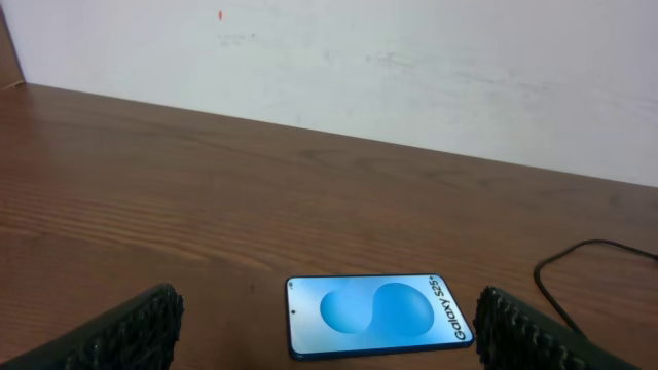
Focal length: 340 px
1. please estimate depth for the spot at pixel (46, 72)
I'd say 577 mm.
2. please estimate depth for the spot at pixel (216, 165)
I'd say 458 mm.
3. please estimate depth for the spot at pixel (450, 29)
I'd say 519 mm.
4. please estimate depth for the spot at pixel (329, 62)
I'd say 551 mm.
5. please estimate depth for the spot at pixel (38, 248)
I'd say 294 mm.
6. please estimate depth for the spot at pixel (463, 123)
I'd say 596 mm.
